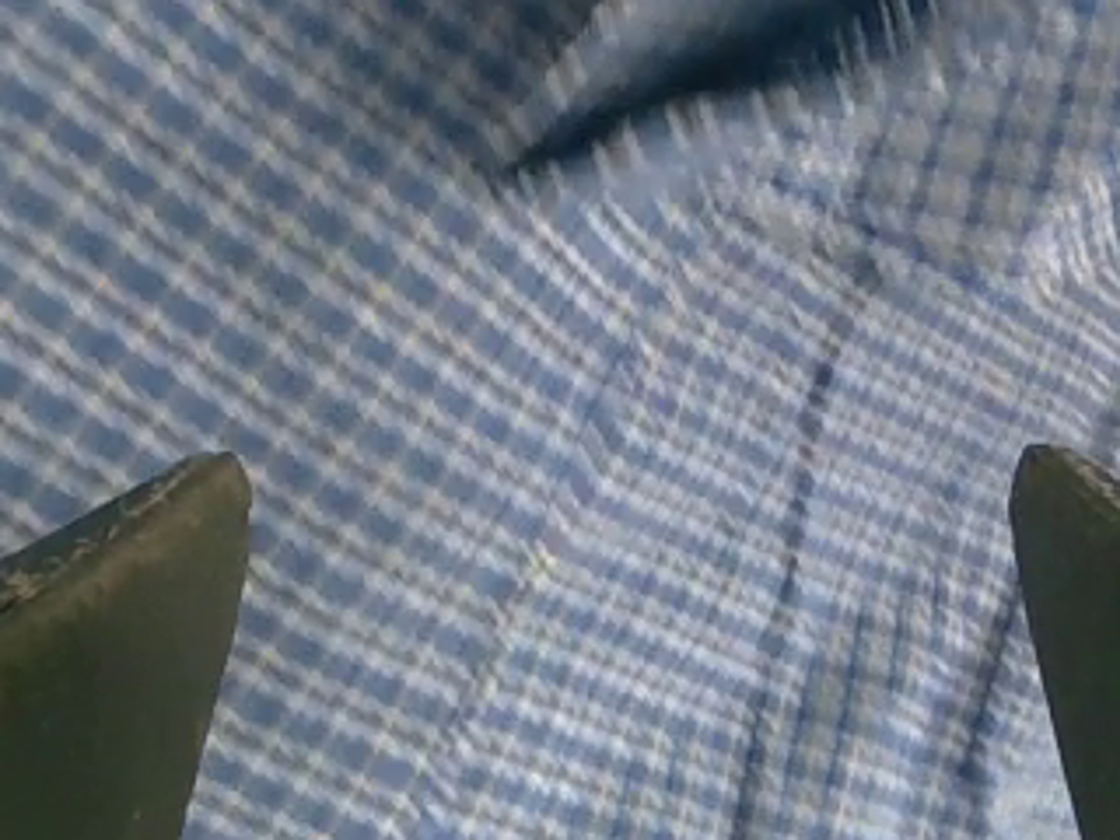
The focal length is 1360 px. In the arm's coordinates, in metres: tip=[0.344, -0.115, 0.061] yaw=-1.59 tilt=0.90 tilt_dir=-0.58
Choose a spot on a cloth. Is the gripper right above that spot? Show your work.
Cloth: pixel (624, 26)
Spot straight below the gripper: (472, 423)
Gap right in the image ≈ 0.016 m
Gap up in the image ≈ 0.051 m
Image right, in the arm's axes = (cos(yaw), sin(yaw)) = (cos(-1.59), sin(-1.59)) = (-0.019, -1.000)
Image up, in the arm's axes = (-sin(yaw), cos(yaw)) = (1.000, -0.019)
Move = gap right × image right + gap up × image up = 0.016 × (-0.019, -1.000) + 0.051 × (1.000, -0.019) = (0.051, -0.017) m
New position = tip + move = (0.344, -0.115) + (0.051, -0.017) = (0.395, -0.132) m
Distance to move = √(0.051² + (-0.017)²) = 0.054 m
Lined up (within 0.02 m)? 0.054 ≥ 0.02, so no
